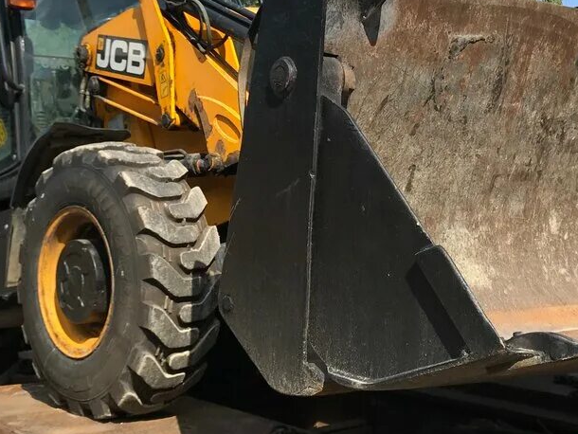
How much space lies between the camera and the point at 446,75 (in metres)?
2.58

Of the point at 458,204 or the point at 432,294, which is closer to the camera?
the point at 432,294

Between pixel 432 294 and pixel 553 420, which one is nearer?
pixel 432 294

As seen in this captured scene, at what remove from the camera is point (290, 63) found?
2.27m

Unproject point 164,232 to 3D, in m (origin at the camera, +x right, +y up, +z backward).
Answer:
(-0.40, -0.05, -2.92)

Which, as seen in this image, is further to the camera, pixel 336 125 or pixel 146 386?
pixel 146 386

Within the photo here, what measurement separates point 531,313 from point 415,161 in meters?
0.55

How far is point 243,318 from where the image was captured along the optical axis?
2.41 metres

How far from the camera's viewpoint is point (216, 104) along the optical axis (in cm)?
354

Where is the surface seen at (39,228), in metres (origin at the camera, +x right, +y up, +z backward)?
(-0.95, -0.05, -3.41)

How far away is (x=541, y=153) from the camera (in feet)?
9.38

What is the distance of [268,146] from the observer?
234cm

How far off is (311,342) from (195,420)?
1.00m

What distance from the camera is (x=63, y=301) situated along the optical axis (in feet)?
10.7

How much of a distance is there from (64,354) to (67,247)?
1.26ft

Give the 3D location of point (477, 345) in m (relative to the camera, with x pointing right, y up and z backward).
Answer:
(0.38, -0.26, -1.86)

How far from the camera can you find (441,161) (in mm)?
2641

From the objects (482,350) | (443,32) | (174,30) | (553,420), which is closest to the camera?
(482,350)

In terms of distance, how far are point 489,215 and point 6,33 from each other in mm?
2527

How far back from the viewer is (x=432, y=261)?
6.39 feet

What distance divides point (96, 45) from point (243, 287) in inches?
81.2

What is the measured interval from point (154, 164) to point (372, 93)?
994 mm

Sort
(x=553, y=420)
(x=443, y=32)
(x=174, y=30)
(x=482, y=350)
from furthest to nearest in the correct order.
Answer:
1. (x=174, y=30)
2. (x=553, y=420)
3. (x=443, y=32)
4. (x=482, y=350)
